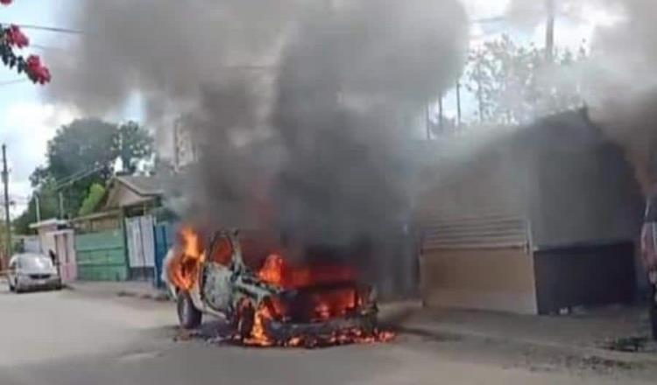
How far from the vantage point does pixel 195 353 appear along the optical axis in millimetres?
13953

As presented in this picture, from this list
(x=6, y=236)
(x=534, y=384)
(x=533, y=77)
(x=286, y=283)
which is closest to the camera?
(x=534, y=384)

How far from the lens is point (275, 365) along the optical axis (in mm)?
12180

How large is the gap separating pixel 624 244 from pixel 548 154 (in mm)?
1958

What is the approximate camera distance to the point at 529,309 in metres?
15.6

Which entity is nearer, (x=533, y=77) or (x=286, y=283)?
(x=286, y=283)

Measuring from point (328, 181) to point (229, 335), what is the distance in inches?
102

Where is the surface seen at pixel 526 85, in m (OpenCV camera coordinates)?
(3.69, -2.00, 20.09)

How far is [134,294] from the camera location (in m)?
30.5

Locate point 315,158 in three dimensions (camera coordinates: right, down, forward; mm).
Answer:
(-182, -482, 15430)

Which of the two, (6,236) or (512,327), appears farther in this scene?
(6,236)

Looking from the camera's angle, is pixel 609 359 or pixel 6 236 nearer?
pixel 609 359

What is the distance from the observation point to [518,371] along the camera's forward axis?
1084cm

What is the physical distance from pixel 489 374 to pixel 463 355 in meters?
1.67

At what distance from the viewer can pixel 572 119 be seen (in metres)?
15.1

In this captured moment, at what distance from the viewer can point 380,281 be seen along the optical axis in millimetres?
16203

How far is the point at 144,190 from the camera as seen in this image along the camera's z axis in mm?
37375

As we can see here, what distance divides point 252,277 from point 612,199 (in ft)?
18.5

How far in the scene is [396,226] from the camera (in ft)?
56.0

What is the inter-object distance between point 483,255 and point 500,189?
1.13 meters

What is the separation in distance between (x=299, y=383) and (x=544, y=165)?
6.43 meters

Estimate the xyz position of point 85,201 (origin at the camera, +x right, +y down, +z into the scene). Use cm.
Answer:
(-1118, 42, 4966)

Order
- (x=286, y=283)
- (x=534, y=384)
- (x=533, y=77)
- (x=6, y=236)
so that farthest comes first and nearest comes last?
(x=6, y=236) > (x=533, y=77) > (x=286, y=283) > (x=534, y=384)
